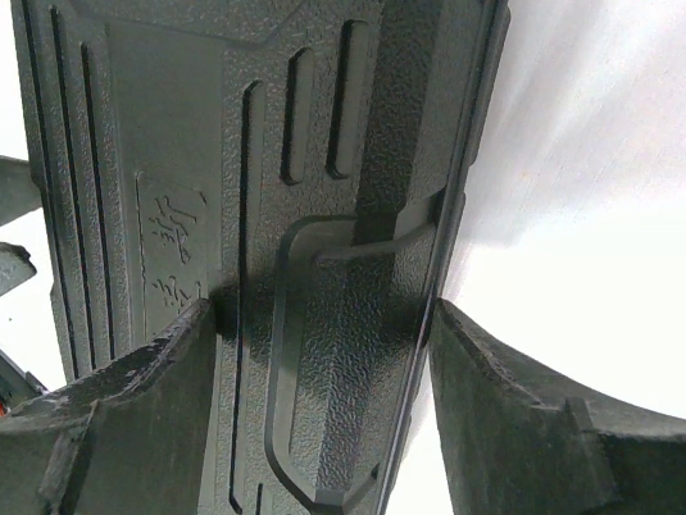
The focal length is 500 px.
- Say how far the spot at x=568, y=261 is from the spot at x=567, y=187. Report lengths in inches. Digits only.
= 0.9
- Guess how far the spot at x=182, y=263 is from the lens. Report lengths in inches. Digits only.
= 5.7
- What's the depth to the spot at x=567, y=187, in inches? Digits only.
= 5.8
